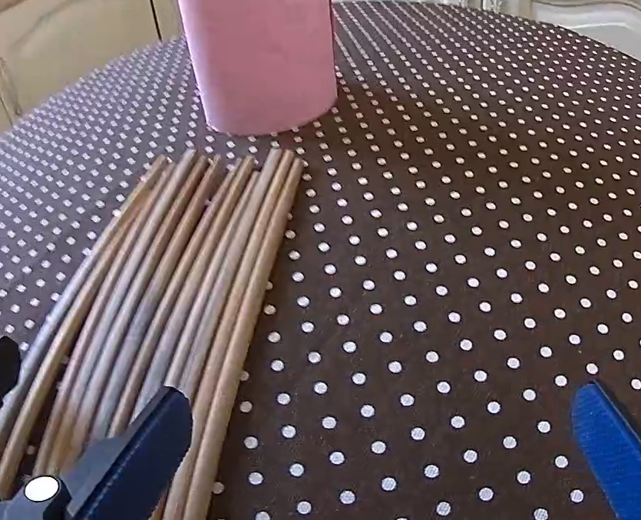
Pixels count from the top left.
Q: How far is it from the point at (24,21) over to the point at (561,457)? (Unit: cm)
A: Roughly 109.5 centimetres.
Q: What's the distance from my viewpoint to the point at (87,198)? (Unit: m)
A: Roughly 0.238 metres.
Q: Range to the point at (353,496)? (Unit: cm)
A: Roughly 11.8 centimetres.
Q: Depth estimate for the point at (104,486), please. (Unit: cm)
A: Roughly 7.2 centimetres.
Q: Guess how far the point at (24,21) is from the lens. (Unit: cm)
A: Roughly 75.4 centimetres.
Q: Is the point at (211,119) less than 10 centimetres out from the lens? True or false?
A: False.
